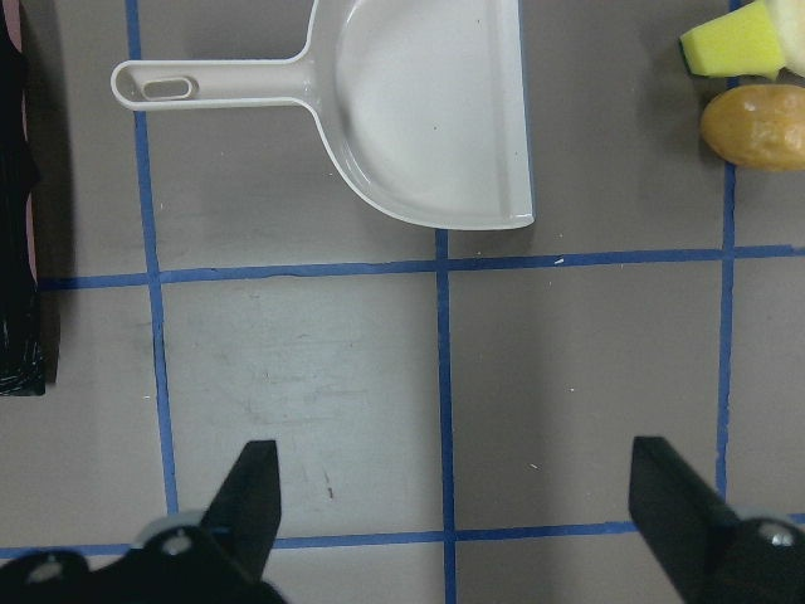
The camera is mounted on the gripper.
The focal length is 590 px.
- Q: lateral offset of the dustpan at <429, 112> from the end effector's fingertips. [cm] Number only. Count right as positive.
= -0.6
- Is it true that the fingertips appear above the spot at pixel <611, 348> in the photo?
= no
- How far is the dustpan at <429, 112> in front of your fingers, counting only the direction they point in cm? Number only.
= 34.0
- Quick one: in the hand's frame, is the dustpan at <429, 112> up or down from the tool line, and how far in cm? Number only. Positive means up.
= 12.1
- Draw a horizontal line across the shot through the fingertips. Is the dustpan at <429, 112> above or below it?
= above
